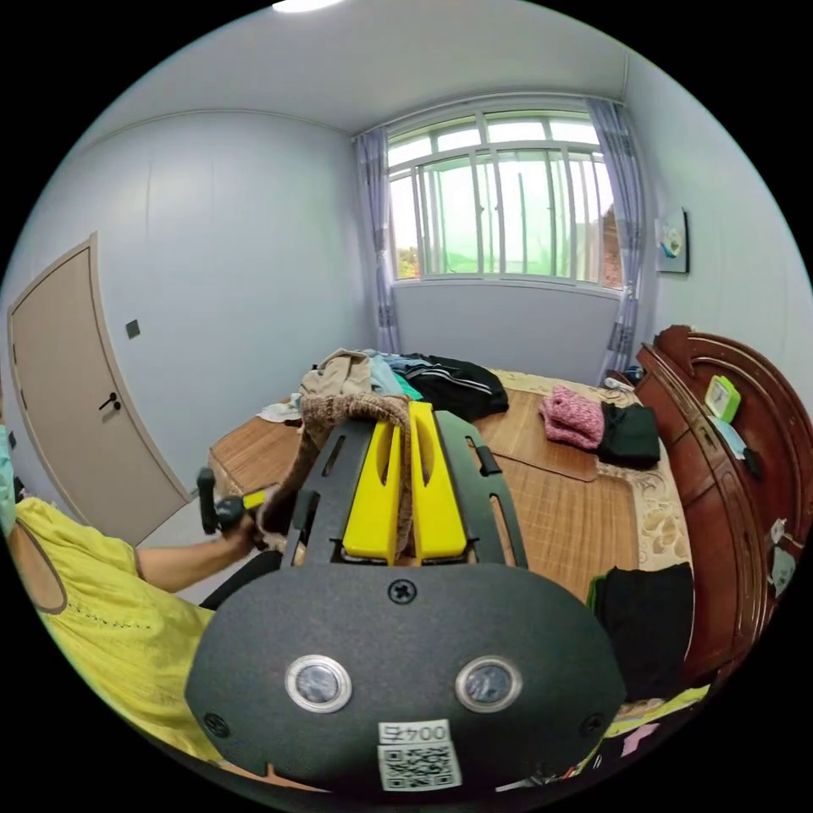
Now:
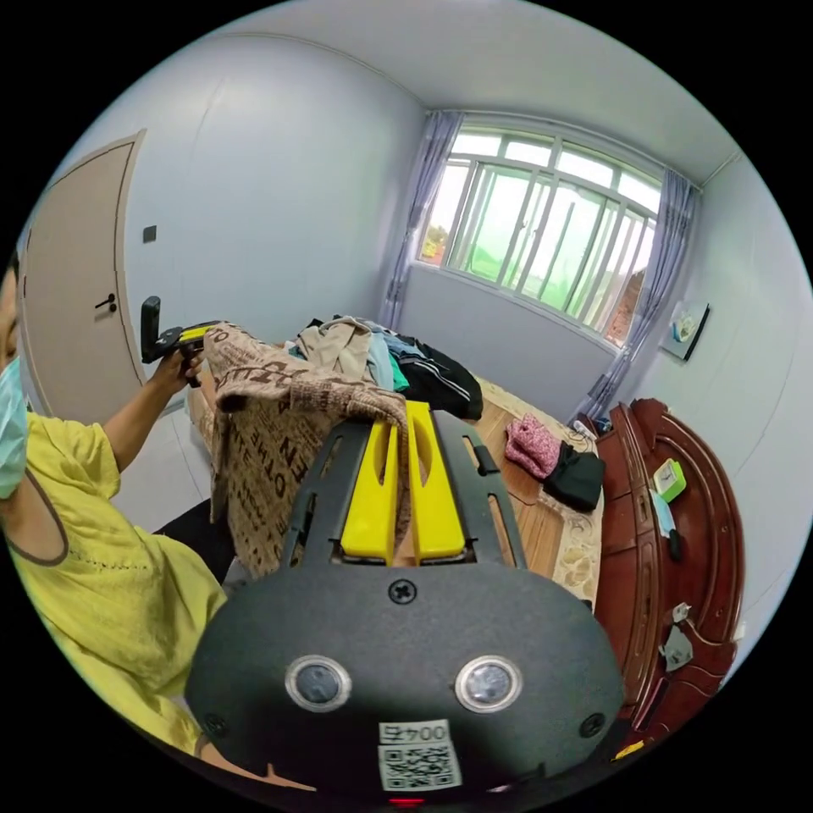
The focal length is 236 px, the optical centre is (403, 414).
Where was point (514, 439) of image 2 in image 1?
[551, 418]
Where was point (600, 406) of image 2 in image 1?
[624, 355]
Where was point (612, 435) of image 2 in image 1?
[648, 379]
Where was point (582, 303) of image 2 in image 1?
[568, 261]
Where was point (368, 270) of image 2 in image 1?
[354, 305]
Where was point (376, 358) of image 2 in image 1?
[380, 380]
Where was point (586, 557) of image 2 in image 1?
[668, 516]
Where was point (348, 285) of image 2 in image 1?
[340, 325]
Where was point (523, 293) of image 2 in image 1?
[508, 272]
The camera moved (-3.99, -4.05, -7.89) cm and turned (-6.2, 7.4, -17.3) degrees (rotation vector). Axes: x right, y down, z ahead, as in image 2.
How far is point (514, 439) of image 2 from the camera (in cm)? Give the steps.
Match in image 1: (551, 418)
Lens distortion: too large to triangulate
Depth ≈ 111.3 cm
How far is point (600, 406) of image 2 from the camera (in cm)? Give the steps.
Match in image 1: (624, 355)
Lens distortion: too large to triangulate
Depth ≈ 180.3 cm
